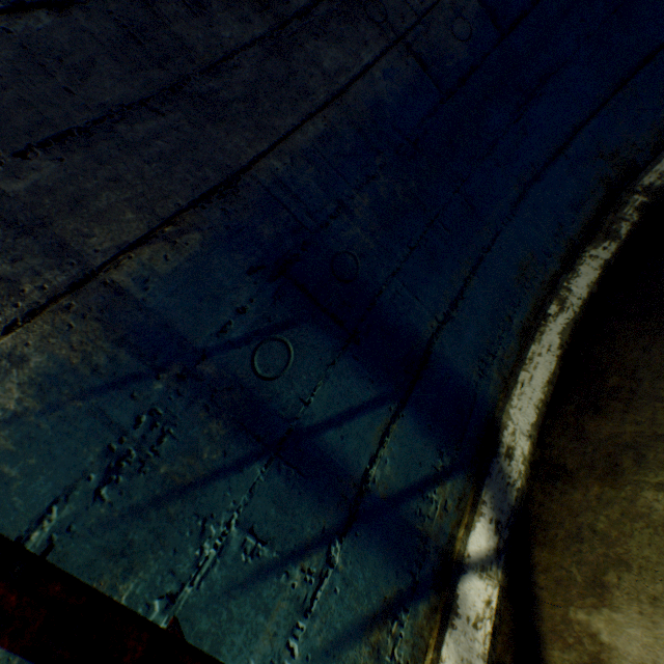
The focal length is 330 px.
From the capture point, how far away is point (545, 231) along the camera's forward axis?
5.92 ft

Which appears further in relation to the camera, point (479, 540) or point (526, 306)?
point (526, 306)

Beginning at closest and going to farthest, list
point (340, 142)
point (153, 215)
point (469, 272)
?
1. point (153, 215)
2. point (340, 142)
3. point (469, 272)

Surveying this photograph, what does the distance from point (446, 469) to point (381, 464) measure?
1.01 feet

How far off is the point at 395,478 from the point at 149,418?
0.79 m

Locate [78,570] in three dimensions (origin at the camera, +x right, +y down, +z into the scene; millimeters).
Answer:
(-516, 484, 675)

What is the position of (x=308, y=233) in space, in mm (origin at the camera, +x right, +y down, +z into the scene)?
(-87, -365, 1234)

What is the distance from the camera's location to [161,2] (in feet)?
3.76

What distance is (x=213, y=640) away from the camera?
0.75m

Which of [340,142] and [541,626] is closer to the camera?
[541,626]

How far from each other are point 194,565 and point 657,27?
3134mm

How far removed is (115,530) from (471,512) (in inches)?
45.0

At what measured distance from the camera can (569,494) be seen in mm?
1180

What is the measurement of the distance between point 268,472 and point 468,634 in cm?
82

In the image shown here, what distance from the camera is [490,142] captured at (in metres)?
1.71

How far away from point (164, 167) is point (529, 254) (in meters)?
1.73

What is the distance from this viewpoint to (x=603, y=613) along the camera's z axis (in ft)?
2.98

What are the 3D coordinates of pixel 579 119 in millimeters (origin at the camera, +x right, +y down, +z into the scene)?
(1366, -1171, 1833)

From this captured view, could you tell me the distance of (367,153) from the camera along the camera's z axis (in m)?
1.44

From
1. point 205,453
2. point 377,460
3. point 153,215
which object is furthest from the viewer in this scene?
point 377,460

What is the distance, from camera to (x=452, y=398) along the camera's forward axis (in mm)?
1375

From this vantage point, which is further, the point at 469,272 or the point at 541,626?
the point at 469,272

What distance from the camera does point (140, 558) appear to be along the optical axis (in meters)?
0.73
